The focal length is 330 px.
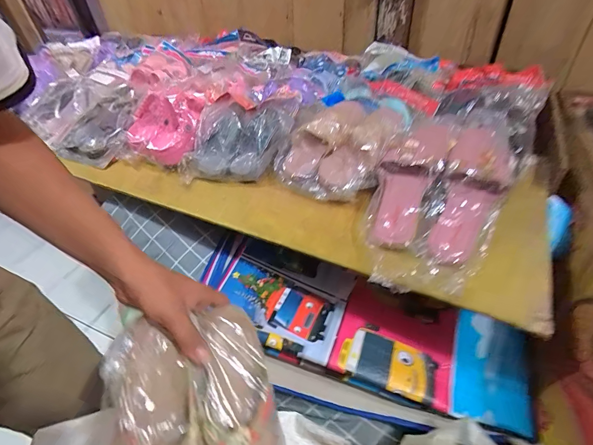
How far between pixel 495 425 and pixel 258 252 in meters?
0.51

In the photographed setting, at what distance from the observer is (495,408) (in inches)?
21.03

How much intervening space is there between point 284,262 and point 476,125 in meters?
0.46

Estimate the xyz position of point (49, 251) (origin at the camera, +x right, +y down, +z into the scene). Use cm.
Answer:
(-80.5, 9.6, 106.3)

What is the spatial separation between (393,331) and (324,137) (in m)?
0.40

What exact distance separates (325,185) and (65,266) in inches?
38.84

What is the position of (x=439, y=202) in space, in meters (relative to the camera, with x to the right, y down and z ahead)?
(0.218, -0.031, 0.498)

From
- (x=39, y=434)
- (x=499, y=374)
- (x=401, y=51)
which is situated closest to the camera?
(x=39, y=434)

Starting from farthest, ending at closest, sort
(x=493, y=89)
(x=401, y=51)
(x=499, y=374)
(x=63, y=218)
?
1. (x=401, y=51)
2. (x=493, y=89)
3. (x=499, y=374)
4. (x=63, y=218)

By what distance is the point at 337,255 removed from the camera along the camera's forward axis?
53.7cm

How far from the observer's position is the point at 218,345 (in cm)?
35.2

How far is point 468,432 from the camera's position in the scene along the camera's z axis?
0.48 meters

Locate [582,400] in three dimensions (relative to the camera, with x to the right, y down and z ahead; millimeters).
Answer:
(381, 237, 435)

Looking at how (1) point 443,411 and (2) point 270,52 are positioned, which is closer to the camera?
(1) point 443,411

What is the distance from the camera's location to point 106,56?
41.46 inches

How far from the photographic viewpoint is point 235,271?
671mm

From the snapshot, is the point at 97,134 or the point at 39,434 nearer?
the point at 39,434

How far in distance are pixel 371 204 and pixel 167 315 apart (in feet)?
1.28

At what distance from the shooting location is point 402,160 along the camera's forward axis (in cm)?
54.4

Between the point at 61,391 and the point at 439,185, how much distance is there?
681 millimetres

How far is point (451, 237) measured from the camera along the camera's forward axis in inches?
20.53

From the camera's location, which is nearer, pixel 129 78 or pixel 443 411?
pixel 443 411

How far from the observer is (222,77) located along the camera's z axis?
748 mm
